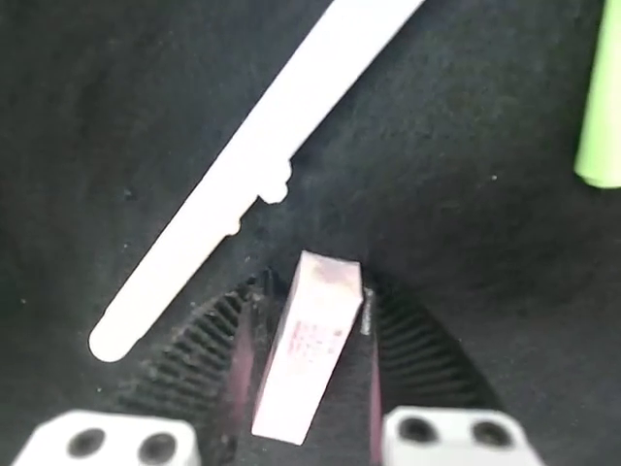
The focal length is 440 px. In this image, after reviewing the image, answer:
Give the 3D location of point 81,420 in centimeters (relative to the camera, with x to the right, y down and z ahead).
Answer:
(-3.9, 3.4, 7.8)

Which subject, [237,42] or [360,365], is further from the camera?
[360,365]

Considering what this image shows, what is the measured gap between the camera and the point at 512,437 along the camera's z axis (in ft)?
0.25

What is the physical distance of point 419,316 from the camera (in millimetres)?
106

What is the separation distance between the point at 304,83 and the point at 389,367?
6.3 cm

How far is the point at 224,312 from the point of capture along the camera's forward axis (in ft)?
0.36

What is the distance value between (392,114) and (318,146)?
0.058ft

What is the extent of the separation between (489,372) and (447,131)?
3.01 inches

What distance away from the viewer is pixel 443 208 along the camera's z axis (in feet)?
0.35

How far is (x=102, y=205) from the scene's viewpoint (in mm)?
114

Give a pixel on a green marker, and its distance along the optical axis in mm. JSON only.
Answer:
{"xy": [599, 116], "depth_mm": 89}

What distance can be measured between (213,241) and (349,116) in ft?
0.15

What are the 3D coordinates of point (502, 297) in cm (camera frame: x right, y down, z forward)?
(5.3, 1.9, 11.8)

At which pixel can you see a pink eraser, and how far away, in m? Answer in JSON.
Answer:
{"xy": [311, 354], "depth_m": 0.117}

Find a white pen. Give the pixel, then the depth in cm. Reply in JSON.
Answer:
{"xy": [253, 184], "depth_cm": 10.4}

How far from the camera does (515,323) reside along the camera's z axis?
0.401ft

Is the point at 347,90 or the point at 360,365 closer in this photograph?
the point at 347,90

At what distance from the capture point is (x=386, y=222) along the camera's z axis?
0.361 feet

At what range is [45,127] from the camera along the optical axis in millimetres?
105
